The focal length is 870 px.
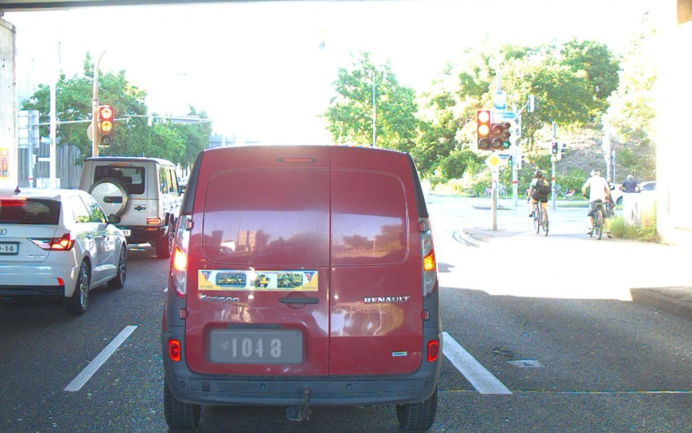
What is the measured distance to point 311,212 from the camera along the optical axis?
5103 millimetres

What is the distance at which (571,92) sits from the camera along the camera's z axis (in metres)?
70.0

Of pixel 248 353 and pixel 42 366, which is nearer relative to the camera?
pixel 248 353

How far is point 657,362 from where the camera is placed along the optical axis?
7940 millimetres

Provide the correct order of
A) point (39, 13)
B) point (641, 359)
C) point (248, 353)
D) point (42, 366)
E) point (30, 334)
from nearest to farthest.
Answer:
point (248, 353) < point (42, 366) < point (641, 359) < point (30, 334) < point (39, 13)

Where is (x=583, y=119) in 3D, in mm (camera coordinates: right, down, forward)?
(19580, -7659, 72443)

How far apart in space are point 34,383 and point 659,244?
1553 cm

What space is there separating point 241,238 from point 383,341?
1013 millimetres

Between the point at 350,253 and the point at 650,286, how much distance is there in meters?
8.61

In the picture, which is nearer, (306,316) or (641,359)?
(306,316)

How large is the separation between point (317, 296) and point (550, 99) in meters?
67.9

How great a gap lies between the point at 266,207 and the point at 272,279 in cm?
40

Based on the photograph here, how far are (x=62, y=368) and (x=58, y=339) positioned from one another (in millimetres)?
1446

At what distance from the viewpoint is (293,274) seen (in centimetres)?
506

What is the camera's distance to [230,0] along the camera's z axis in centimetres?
1891

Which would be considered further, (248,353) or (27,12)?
(27,12)

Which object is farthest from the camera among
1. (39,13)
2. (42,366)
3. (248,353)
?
(39,13)

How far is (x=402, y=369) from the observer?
515cm

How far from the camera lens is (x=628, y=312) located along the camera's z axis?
11.0 m

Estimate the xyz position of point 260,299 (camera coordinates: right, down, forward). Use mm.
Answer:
(-502, 463, 5082)

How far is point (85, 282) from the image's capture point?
9983 mm

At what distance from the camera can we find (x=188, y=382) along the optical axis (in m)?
5.01

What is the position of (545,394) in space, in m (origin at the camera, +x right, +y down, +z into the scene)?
(1.52, 1.29, 6.74)
